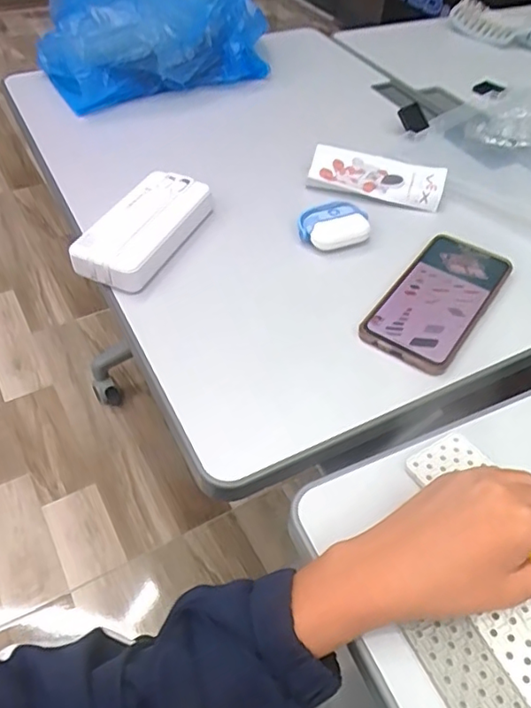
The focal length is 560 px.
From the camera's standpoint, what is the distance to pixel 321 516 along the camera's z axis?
369mm

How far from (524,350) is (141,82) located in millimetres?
548

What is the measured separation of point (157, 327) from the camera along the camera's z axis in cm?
51.7

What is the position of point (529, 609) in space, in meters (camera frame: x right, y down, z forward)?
(0.152, 0.147, 0.324)

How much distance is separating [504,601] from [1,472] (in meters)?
0.98

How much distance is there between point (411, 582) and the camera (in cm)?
29.6

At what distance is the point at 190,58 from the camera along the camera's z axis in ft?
2.29

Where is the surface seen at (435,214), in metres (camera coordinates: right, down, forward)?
(0.173, -0.142, 0.574)

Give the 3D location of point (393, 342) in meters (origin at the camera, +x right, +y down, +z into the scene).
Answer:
(0.102, -0.009, 0.450)

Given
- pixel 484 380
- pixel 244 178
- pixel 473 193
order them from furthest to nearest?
pixel 244 178 → pixel 473 193 → pixel 484 380

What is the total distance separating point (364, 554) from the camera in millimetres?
311

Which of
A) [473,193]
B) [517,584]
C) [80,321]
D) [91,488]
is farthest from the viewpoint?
[80,321]

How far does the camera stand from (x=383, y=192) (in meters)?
0.57

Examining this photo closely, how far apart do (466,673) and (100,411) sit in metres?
0.95

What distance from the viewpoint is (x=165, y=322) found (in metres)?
0.52

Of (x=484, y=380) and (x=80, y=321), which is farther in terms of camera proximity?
(x=80, y=321)

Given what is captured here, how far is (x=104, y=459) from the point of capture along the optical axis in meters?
1.08

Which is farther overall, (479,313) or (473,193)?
(473,193)

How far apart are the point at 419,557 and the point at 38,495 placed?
2.879ft

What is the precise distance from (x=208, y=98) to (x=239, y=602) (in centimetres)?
66.8

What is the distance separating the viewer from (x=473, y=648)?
30.9 centimetres

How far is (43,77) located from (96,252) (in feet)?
1.26
